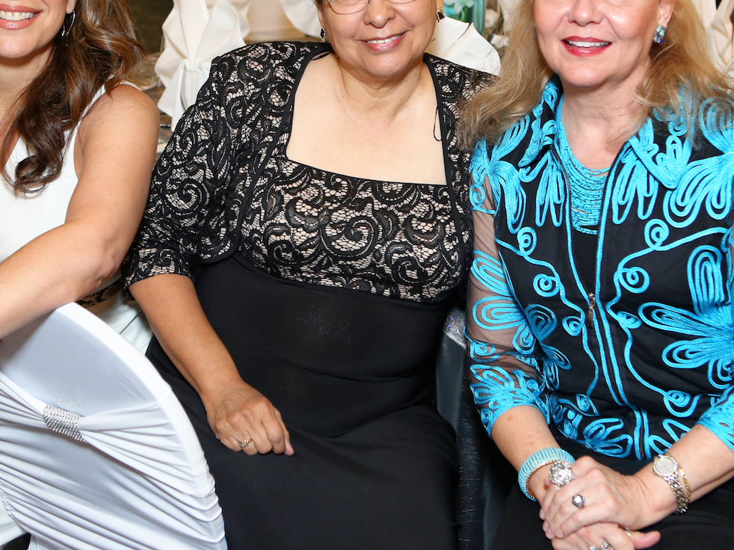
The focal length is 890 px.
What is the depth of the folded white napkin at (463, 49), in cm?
228.9
